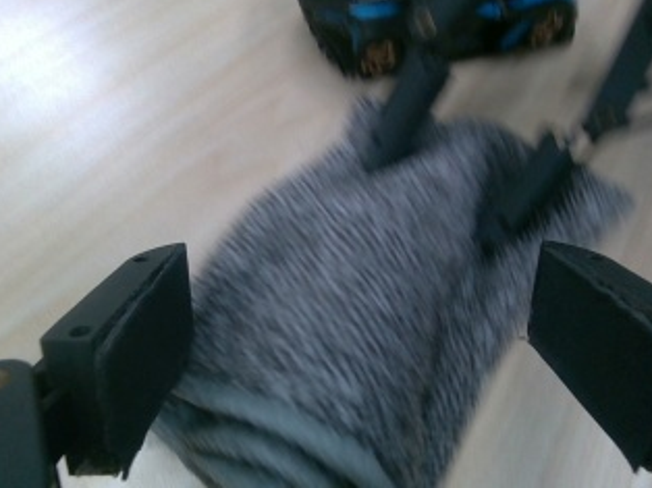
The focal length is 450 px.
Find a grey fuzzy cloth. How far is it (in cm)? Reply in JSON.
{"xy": [362, 314], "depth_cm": 9.7}
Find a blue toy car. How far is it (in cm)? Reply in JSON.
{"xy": [524, 21], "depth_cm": 21.4}
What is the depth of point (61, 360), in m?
0.062
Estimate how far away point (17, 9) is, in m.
0.225
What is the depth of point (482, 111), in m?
0.206
